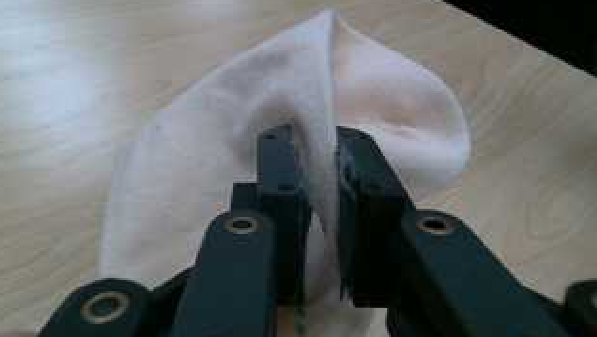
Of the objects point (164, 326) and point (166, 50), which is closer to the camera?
point (164, 326)

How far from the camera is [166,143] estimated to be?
0.152 meters

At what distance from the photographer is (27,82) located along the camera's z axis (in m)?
0.246

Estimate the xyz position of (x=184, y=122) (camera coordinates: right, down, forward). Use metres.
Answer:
(-0.045, -0.018, 0.158)

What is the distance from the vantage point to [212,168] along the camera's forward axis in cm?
13.9

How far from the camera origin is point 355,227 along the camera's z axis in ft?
0.267

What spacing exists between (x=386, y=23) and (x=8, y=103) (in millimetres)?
343

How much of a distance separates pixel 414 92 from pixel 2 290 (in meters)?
0.170

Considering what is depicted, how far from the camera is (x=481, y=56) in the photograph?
1.362ft

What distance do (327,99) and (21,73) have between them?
0.780ft

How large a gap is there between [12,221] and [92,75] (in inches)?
4.84

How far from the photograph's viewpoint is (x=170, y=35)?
0.321 m

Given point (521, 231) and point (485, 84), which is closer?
point (521, 231)

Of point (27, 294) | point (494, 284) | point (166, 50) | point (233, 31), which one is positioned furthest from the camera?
point (233, 31)

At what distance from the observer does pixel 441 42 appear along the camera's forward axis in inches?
16.48

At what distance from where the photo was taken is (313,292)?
91 millimetres

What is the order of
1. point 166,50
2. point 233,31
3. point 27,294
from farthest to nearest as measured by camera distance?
point 233,31
point 166,50
point 27,294

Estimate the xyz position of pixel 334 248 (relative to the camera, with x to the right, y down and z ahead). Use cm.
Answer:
(0.8, 1.7, 9.0)

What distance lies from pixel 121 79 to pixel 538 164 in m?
0.293

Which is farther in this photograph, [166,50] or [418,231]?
[166,50]

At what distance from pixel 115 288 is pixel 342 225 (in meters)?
0.046

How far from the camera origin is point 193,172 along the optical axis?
0.139m

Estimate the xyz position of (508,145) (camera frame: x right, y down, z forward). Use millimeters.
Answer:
(151, -17, 308)
